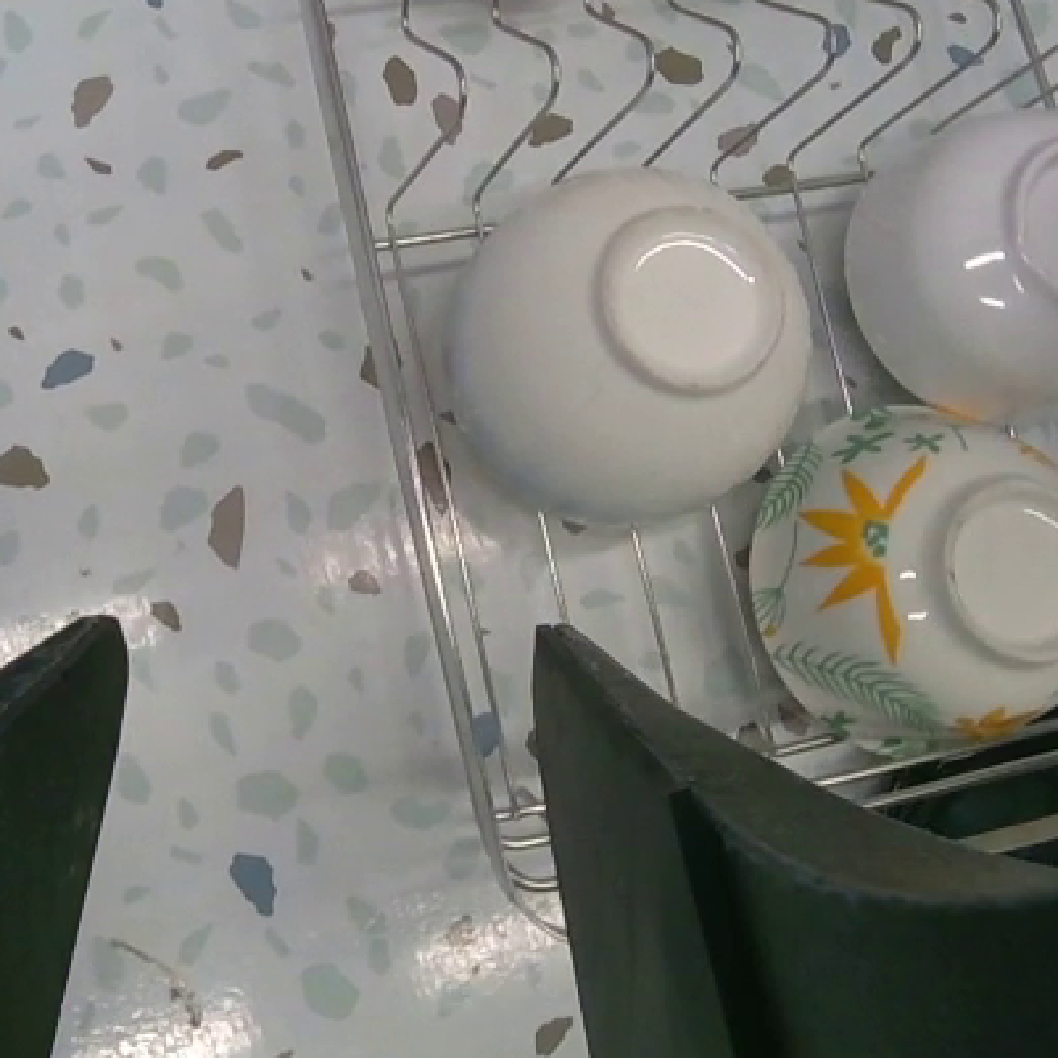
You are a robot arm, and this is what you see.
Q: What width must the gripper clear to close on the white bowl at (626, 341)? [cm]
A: About 10.5 cm.
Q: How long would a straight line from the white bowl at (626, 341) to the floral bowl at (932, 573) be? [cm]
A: About 11.9 cm.
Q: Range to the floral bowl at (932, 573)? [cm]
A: About 30.5 cm.
